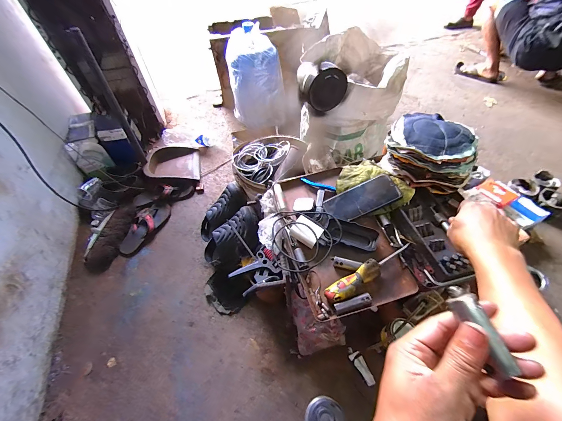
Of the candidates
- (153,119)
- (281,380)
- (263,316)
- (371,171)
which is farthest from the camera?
(153,119)

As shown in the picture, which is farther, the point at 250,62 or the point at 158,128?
the point at 158,128

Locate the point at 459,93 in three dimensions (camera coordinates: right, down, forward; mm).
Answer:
(1138, -748, 1597)

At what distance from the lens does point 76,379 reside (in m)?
0.729

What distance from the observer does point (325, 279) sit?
50.7 centimetres

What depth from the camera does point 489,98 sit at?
148.2 cm

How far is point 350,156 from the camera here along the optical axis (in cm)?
88.7

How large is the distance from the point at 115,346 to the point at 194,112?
131.1 cm

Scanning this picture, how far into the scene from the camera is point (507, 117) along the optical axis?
55.88 inches

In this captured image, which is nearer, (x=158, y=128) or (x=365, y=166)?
(x=365, y=166)

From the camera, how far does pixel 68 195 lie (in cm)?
104.2

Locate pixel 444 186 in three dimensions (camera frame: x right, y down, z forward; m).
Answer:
(0.367, -0.055, 0.565)

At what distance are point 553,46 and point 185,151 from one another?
1.971 metres

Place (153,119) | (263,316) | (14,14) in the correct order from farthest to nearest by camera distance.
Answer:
(153,119), (14,14), (263,316)

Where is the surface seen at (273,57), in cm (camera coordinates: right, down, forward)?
(-3.7, -73.0, 120.0)

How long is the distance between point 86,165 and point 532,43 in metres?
2.304

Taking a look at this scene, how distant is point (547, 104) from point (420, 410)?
2047 mm

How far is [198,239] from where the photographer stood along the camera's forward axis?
3.309 ft

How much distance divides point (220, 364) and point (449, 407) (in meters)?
0.709

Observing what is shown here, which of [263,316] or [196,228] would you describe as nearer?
[263,316]

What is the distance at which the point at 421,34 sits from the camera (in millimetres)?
2184

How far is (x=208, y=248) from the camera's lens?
88.9cm

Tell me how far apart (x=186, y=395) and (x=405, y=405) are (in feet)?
2.377
